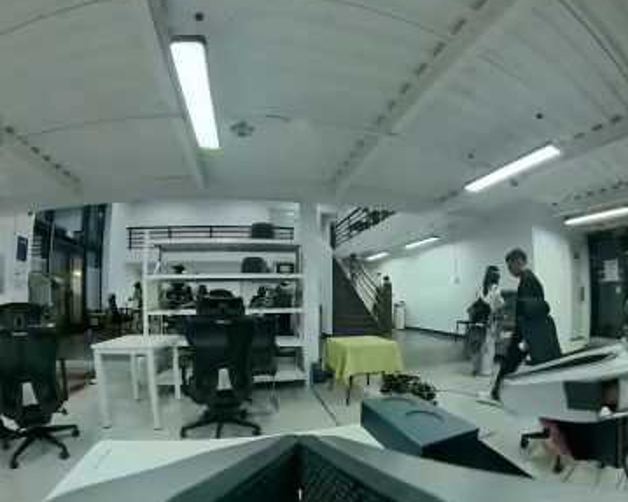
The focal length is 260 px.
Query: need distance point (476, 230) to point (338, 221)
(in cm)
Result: Approx. 308.2 cm.
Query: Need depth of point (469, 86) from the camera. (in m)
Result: Approx. 1.985 m.
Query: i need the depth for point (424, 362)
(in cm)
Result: Approx. 399.2 cm.
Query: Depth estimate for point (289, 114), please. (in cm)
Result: Approx. 251.7 cm.
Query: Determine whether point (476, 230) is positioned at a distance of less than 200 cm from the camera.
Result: No.
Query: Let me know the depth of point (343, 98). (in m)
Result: Approx. 2.316 m.
